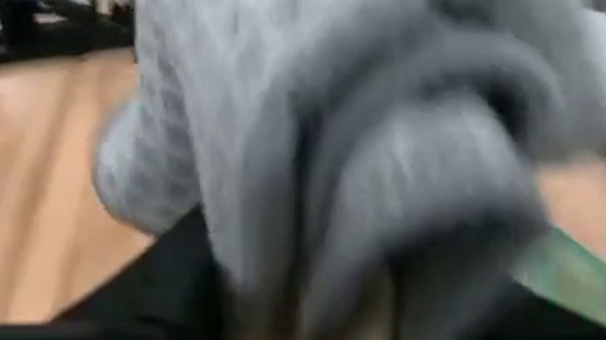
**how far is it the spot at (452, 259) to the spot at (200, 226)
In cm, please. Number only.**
3.9

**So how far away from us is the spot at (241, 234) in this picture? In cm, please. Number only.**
7.5

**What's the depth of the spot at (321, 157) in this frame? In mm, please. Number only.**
71

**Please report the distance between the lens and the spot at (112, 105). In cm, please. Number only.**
60.6

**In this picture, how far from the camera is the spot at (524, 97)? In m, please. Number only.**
0.071

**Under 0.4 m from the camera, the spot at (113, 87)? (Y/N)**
N

